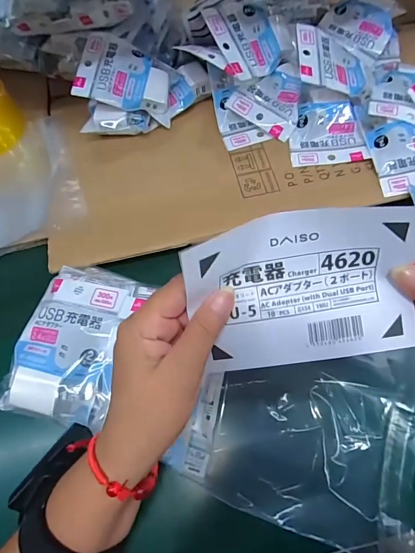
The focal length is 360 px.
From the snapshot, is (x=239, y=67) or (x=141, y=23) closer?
(x=239, y=67)

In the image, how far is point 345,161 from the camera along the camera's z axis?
0.45 meters

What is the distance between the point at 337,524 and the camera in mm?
297

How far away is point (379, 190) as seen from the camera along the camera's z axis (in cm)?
42.6

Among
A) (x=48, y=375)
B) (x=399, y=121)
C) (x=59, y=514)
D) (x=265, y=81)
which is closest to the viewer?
(x=59, y=514)

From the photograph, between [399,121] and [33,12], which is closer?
[399,121]

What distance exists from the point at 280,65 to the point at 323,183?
19.3 centimetres

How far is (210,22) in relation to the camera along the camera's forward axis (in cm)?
44.1

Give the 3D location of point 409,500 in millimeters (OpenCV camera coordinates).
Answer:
(176, 195, 313)

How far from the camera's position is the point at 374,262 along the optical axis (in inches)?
9.01

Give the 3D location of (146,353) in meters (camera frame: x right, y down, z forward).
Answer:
(-0.036, 0.045, 0.212)

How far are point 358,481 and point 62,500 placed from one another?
249mm

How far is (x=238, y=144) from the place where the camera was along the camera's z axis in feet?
1.57

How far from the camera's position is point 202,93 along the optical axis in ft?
1.66

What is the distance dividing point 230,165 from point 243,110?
0.269 feet

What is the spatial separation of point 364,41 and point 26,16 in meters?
0.47

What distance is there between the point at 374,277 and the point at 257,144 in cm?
30.0

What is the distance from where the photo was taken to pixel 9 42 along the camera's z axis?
0.51 m

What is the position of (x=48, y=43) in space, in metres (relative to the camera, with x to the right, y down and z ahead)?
(-0.236, -0.345, 0.531)

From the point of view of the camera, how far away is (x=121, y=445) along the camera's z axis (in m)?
0.21

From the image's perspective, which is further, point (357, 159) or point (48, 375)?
point (357, 159)

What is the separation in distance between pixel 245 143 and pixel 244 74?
8.3 cm

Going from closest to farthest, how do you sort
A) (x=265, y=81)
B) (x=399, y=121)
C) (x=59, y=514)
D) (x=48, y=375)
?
1. (x=59, y=514)
2. (x=48, y=375)
3. (x=399, y=121)
4. (x=265, y=81)
